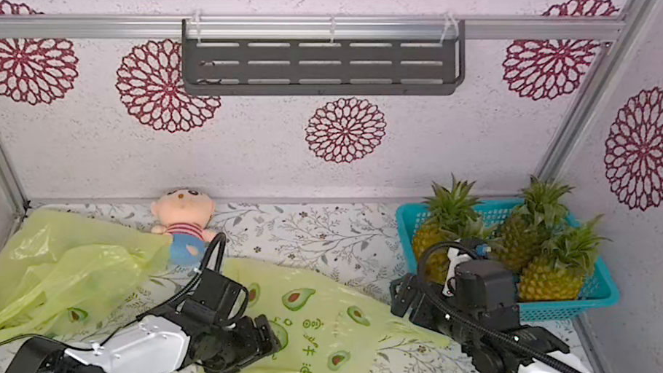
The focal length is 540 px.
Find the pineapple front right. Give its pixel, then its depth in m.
(559, 273), 0.952 m
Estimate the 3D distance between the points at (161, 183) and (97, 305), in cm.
35.1
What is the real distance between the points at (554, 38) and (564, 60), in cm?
5.9
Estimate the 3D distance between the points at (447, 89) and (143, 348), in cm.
70.9
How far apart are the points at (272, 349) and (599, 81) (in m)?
0.799
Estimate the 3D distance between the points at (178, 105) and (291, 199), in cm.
33.8
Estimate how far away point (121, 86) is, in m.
1.055
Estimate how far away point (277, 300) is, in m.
0.989
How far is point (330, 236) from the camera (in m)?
1.185
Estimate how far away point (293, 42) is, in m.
0.956
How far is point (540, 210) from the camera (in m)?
0.979
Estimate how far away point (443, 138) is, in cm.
116.2
